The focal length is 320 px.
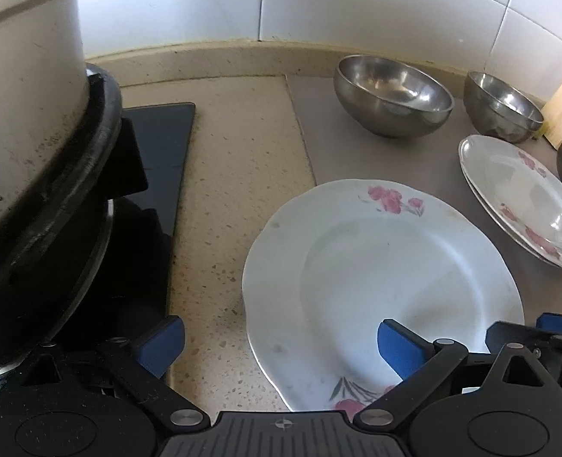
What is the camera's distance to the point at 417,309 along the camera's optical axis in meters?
0.173

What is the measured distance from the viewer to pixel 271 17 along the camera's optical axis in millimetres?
310

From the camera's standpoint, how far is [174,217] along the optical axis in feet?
0.678

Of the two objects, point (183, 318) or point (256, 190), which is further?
point (256, 190)

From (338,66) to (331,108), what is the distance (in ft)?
0.172

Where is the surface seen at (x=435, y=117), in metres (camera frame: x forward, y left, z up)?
(0.246, -0.136, 0.099)

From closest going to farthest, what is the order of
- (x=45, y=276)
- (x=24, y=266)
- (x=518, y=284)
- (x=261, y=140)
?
(x=24, y=266)
(x=45, y=276)
(x=518, y=284)
(x=261, y=140)

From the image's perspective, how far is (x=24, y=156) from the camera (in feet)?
0.305

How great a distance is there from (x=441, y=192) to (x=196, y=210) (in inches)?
7.90

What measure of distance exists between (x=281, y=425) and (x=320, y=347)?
100mm

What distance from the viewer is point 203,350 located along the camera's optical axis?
0.159m

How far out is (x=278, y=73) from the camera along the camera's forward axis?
0.354m

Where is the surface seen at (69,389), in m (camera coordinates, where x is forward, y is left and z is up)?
(0.058, 0.053, -0.039)

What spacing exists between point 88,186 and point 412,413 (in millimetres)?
142

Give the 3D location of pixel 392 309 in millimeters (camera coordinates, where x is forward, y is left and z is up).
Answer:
(172, -65, -47)

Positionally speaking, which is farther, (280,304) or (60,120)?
(280,304)

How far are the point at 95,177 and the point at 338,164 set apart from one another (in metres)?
0.188

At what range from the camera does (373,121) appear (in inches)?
10.04

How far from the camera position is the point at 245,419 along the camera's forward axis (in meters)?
0.057

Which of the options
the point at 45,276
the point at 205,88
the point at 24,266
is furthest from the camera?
the point at 205,88

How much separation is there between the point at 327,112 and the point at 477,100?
181 mm

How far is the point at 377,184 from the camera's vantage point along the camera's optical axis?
0.223 m
